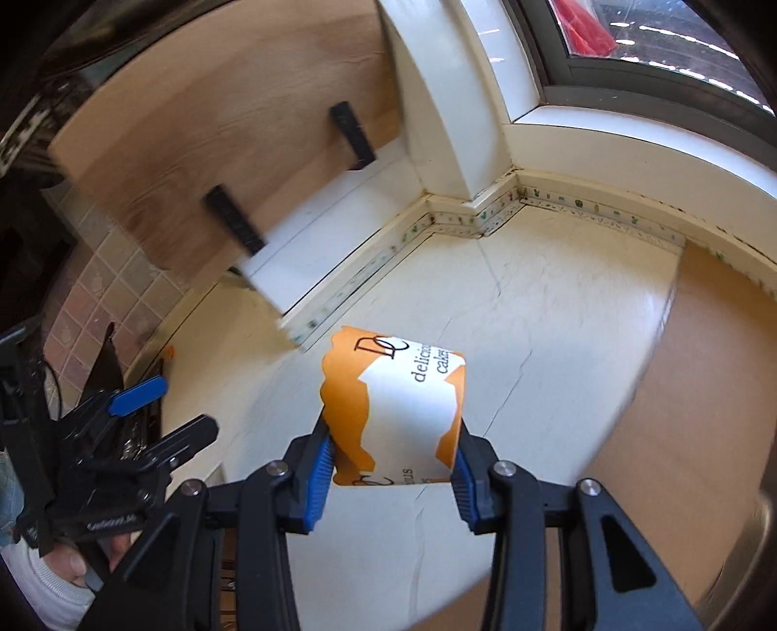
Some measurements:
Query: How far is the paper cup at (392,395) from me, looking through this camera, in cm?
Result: Roughly 9.1 cm
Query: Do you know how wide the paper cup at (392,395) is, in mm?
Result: Roughly 44 mm
